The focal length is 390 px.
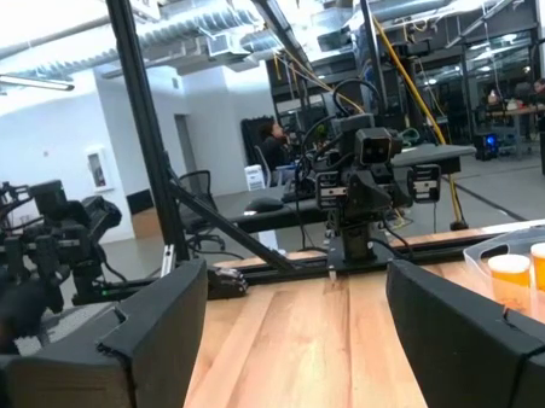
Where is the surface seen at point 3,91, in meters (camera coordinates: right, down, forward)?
(-3.604, -1.509, 5.145)

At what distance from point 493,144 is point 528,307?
6.07 m

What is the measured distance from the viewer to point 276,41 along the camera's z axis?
5.42 m

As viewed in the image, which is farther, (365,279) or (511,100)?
(511,100)

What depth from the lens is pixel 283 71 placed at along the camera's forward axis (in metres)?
5.44

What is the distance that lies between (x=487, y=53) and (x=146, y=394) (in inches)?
261.68

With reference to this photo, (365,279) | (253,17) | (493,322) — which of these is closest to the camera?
(493,322)

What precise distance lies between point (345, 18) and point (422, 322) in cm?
599.4

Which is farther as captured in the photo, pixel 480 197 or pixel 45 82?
pixel 45 82

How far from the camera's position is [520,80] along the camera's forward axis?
18.036 feet

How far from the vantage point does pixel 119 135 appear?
5534mm

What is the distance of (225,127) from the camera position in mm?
5596

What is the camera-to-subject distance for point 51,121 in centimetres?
526.0

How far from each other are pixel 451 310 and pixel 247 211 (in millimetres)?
1136

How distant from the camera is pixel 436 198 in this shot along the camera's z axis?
59.1 cm

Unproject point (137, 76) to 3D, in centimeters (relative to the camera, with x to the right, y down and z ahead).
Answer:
(-25.9, -24.3, 74.5)

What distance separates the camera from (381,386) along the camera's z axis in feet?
1.37

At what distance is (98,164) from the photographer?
536.7cm

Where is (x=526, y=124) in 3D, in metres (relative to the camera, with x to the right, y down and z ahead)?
(3.586, -1.118, 5.583)

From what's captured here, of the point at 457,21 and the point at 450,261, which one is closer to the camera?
the point at 450,261

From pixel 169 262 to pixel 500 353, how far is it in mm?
760

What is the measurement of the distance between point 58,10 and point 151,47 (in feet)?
3.85

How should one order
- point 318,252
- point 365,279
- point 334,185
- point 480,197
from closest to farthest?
point 334,185 < point 365,279 < point 318,252 < point 480,197
